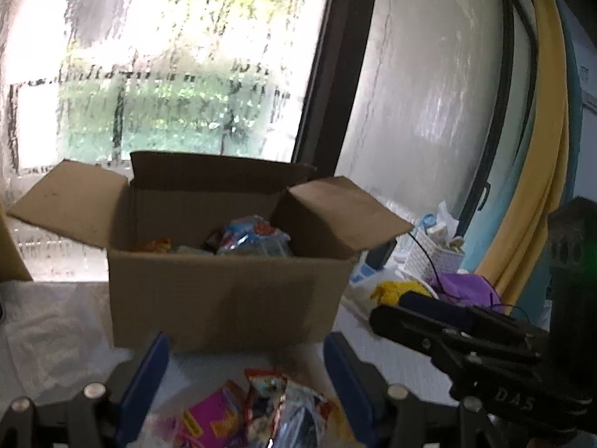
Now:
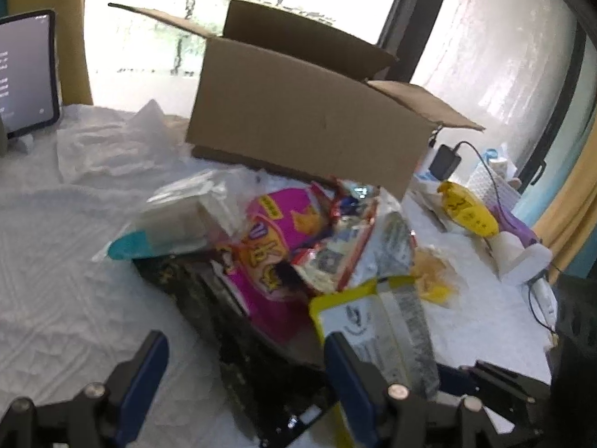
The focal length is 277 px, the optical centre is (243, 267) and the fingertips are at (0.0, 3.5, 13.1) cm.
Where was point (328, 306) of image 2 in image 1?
out of view
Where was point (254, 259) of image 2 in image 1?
out of view
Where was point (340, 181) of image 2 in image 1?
[252, 378]
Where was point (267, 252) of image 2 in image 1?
out of view
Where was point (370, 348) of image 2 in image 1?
out of view
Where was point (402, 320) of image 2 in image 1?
out of view
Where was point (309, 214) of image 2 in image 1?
[228, 417]
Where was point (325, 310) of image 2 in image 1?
out of view
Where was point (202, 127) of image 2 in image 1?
[124, 335]
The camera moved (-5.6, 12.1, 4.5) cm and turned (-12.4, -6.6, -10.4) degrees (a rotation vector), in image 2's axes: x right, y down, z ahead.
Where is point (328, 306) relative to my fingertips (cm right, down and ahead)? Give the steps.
Same point in image 1: out of view, so can't triangulate
Depth ≈ 13.2 cm
Right of the camera ≈ 4.2 cm
Down from the camera ≈ 1.9 cm
From the fingertips = (right, down, depth) − fingertips = (4.2, 1.9, 13.2) − (0.0, 3.5, 13.1) = (4.2, -1.6, 0.1) cm
Between the fingers? maybe
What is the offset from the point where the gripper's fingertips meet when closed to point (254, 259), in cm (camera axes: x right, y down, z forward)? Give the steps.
Same point in image 1: out of view, so can't triangulate
Depth ≈ 17.2 cm
Right of the camera = (x − centre x) × depth ÷ focal length = (254 − 243) × 17.2 ÷ 277 = 0.7 cm
Down from the camera = (y − centre y) × depth ÷ focal length = (259 − 267) × 17.2 ÷ 277 = -0.5 cm
From the fingertips = (right, down, depth) − fingertips = (0.7, -0.5, 17.2) − (0.0, 3.5, 13.1) = (0.7, -4.0, 4.1) cm
Between the fingers? no
